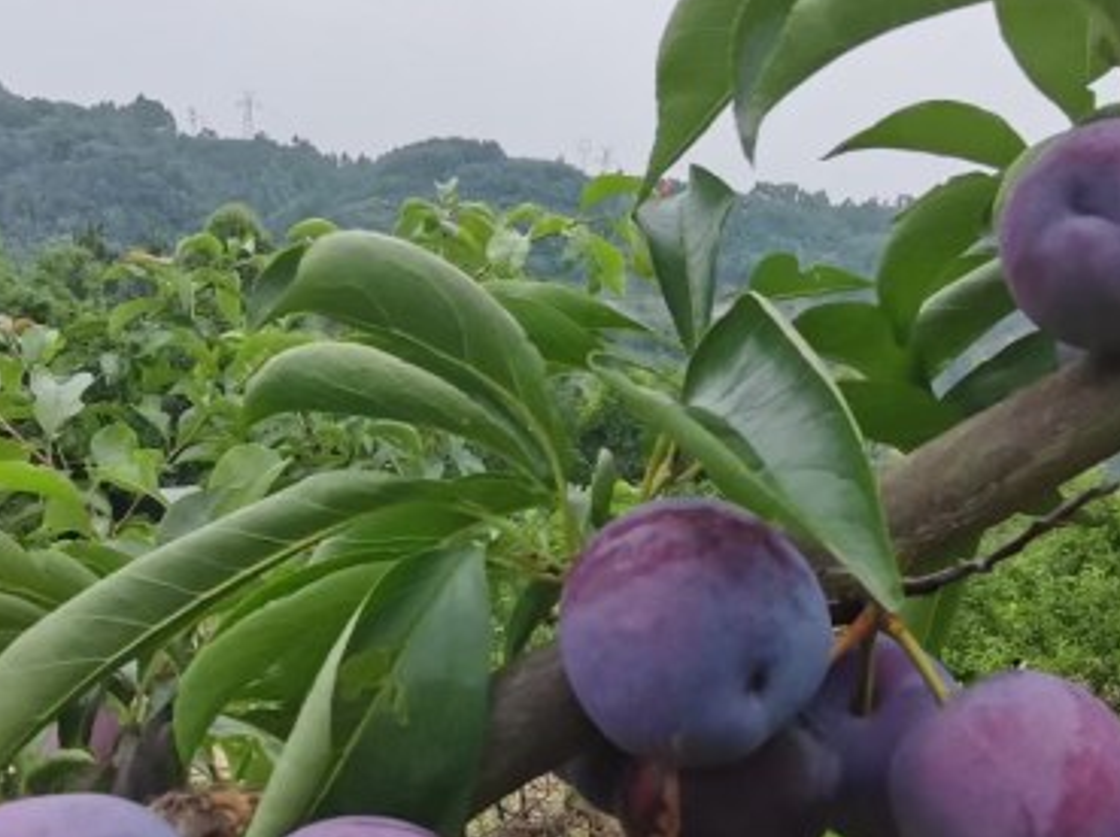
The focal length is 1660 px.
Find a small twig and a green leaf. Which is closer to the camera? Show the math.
Small twig: at (1012, 544), depth ~ 31.4 cm
Green leaf: at (159, 605), depth ~ 25.7 cm
Depths: 25.7 < 31.4
Closer: green leaf
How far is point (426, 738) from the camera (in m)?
0.264
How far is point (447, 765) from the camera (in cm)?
26.5
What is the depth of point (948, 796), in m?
0.290
